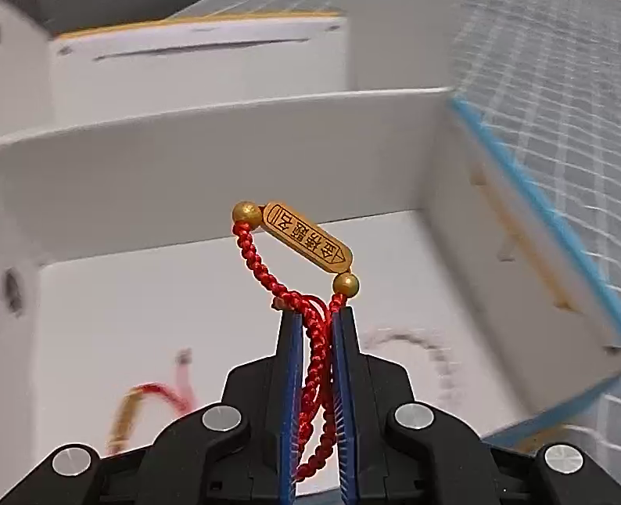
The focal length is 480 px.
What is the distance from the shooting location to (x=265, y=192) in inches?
13.76

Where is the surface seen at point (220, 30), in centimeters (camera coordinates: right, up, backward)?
(-9.9, 24.1, -47.8)

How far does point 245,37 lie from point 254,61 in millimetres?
29

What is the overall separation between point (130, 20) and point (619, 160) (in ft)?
2.599

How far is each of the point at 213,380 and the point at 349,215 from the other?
0.570ft

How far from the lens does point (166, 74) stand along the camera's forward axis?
476 millimetres

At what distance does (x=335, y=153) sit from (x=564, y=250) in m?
0.173

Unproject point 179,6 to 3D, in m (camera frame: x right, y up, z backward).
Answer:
(-0.256, 0.470, -0.817)

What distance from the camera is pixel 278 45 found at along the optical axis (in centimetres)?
50.1

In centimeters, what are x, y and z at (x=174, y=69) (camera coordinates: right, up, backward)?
(-14.7, 19.5, -47.7)

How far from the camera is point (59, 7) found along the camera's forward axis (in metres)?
0.583

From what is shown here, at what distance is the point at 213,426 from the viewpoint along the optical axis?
2.99 inches

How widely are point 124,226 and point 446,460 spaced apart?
31.6 cm

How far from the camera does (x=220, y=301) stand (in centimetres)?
33.6

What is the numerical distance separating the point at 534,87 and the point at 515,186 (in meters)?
0.466

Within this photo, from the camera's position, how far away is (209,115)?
0.289 meters

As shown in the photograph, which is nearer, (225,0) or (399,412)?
(399,412)

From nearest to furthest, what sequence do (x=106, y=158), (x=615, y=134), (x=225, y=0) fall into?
(x=106, y=158), (x=615, y=134), (x=225, y=0)

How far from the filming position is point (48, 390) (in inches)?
10.95

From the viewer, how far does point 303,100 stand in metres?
0.300

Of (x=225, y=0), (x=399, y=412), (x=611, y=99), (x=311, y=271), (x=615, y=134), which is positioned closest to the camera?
(x=399, y=412)

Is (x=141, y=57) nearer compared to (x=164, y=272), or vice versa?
(x=164, y=272)

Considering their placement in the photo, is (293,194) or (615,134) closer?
(293,194)
